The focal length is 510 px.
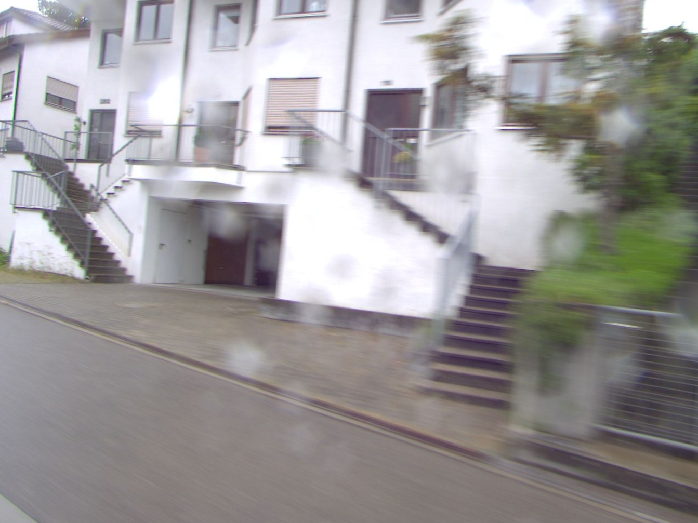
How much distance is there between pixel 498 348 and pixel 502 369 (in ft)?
1.06

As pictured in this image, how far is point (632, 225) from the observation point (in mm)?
6696

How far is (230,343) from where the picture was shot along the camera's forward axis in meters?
7.22

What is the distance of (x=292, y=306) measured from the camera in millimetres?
8905

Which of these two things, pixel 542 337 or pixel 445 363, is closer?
pixel 542 337

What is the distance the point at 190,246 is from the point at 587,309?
13838mm

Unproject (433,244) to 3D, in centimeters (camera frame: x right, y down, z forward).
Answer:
(143, -27, 854)

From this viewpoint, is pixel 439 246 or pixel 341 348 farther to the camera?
pixel 439 246

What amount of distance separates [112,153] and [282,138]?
6.95 meters

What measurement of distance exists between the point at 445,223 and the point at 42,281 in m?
9.79

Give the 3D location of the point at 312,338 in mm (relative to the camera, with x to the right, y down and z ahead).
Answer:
(-524, 1119, 7746)

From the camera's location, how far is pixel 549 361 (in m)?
3.85

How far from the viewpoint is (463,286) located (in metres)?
8.25

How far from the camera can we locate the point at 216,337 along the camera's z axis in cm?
742

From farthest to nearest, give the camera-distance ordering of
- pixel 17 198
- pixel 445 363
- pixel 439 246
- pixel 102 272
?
pixel 17 198 > pixel 102 272 > pixel 439 246 > pixel 445 363

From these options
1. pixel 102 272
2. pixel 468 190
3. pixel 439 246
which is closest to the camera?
pixel 439 246

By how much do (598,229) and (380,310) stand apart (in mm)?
3814

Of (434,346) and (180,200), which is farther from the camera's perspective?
(180,200)

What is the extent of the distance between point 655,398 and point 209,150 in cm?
1229

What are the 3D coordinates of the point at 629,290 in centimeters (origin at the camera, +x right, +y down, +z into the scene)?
(261, 26, 452)

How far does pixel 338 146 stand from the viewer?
1191cm

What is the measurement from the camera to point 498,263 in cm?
910

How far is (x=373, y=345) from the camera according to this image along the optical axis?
7.54 m
